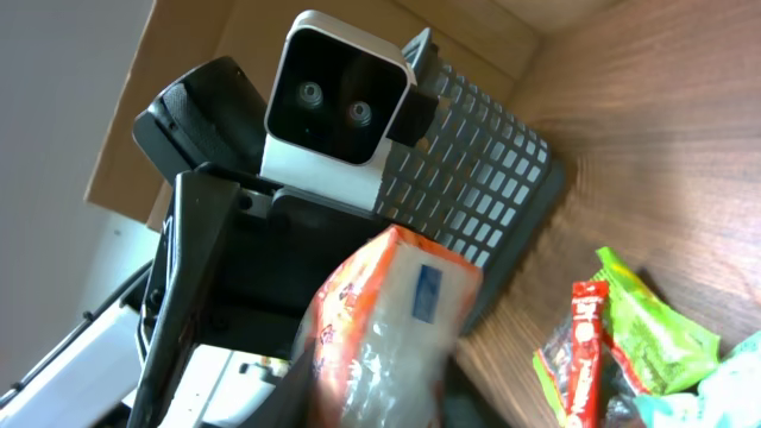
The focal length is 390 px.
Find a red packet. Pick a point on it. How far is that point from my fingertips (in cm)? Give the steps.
Where the fingertips would meet: at (376, 354), depth ≈ 9.5 cm
Red packet: at (590, 291), depth ≈ 38.0 cm
Forward = object depth - fingertip depth = 38.0 - 9.5 = 28.5 cm
Right of the fingertips ≈ 21.2 cm
Down from the fingertips ≈ 4.4 cm
Total distance = √(forward² + right² + down²) = √(28.5² + 21.2² + 4.4²) = 35.8 cm
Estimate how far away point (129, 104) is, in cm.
82.8
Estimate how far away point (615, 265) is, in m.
0.37
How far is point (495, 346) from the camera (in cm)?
53.1
